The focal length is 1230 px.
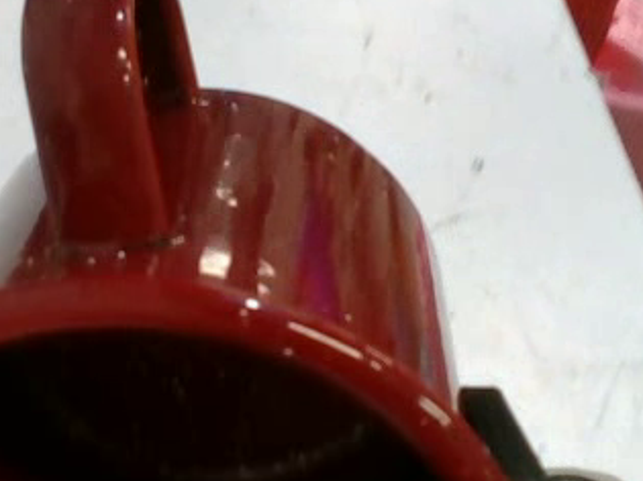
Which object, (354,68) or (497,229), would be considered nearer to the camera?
(497,229)

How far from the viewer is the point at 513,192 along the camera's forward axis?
50.7cm

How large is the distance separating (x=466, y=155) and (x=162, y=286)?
412mm

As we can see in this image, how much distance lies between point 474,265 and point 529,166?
0.257 ft

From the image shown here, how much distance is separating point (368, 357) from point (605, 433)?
1.014 ft

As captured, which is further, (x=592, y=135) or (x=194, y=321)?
(x=592, y=135)

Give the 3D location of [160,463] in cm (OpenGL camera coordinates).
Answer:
(-2.5, -3.5, -19.3)

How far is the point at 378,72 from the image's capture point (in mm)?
557

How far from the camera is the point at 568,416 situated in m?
0.42

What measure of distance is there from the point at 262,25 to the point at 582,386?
233mm

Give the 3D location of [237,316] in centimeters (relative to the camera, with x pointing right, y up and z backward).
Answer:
(-0.8, -0.7, -11.7)

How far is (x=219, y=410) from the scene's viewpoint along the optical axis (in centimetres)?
19.1

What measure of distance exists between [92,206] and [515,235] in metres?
0.38

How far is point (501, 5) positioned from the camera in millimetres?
629

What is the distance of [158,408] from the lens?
0.19m

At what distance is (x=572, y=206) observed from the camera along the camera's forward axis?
509 millimetres

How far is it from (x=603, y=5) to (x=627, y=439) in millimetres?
654

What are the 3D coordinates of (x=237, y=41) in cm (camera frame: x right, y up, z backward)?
(-3.7, 8.9, -55.1)

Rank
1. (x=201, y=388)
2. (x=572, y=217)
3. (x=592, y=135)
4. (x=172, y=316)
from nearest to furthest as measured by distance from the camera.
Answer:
(x=172, y=316) < (x=201, y=388) < (x=572, y=217) < (x=592, y=135)

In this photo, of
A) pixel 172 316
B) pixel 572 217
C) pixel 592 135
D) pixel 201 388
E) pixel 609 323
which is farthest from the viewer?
pixel 592 135

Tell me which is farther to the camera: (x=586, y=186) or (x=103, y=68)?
(x=586, y=186)

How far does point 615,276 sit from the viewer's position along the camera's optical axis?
480 mm

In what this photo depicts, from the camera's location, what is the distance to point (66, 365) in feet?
0.61
